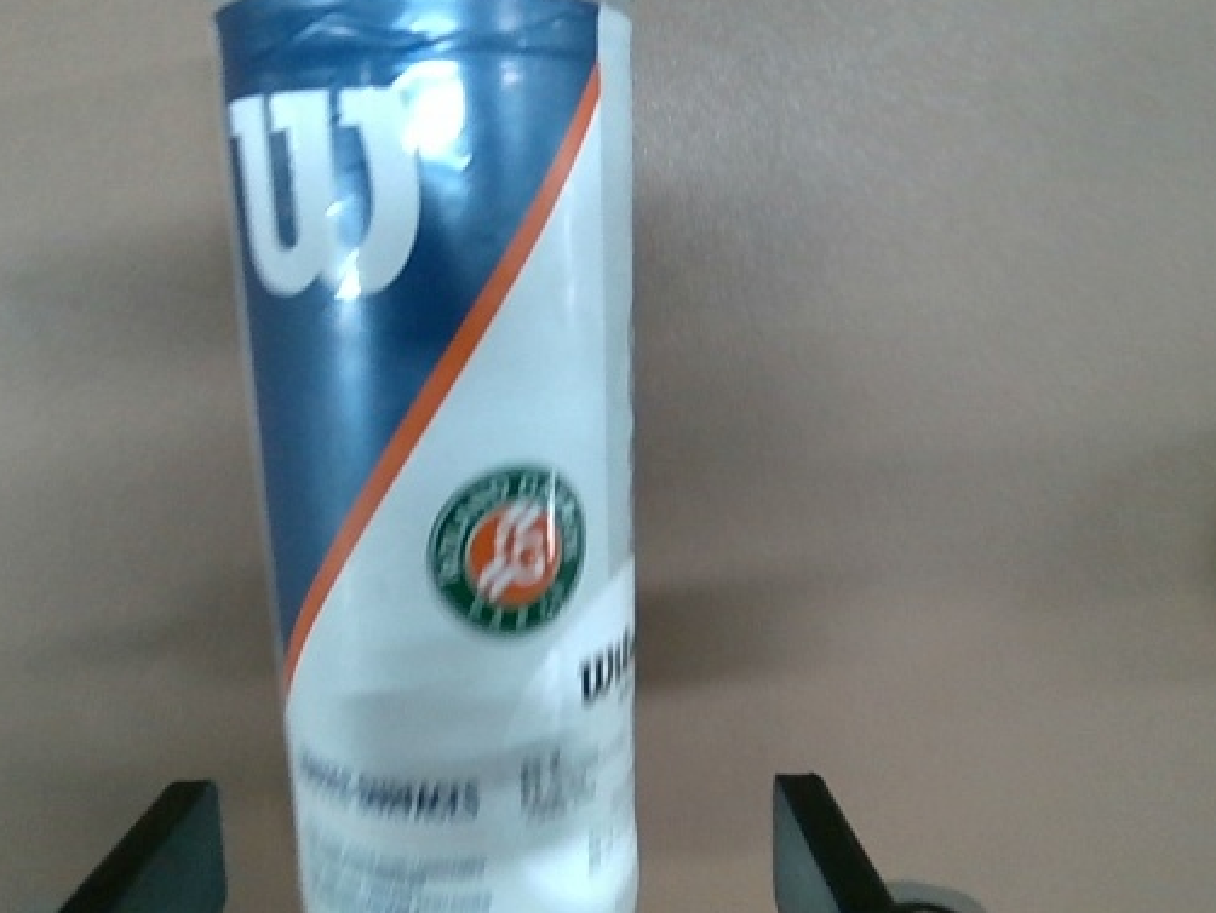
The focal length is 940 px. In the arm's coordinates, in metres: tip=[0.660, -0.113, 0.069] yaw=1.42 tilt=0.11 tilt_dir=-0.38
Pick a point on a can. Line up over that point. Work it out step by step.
Can: pixel (427, 83)
Spot straight below the gripper: (499, 792)
Gap right in the image ~ -0.005 m
Gap up in the image ~ 0.115 m
Image right, in the arm's axes = (cos(yaw), sin(yaw)) = (cos(1.42), sin(1.42)) = (0.150, 0.989)
Image up, in the arm's axes = (-sin(yaw), cos(yaw)) = (-0.989, 0.150)
Move = gap right * image right + gap up * image up = -0.005 * (0.150, 0.989) + 0.115 * (-0.989, 0.150) = (-0.114, 0.012) m
New position = tip + move = (0.660, -0.113) + (-0.114, 0.012) = (0.546, -0.101) m
Distance to move = sqrt((-0.114)**2 + 0.012**2) = 0.115 m
Lined up already (within 0.02 m)? 0.115 >= 0.02, so no
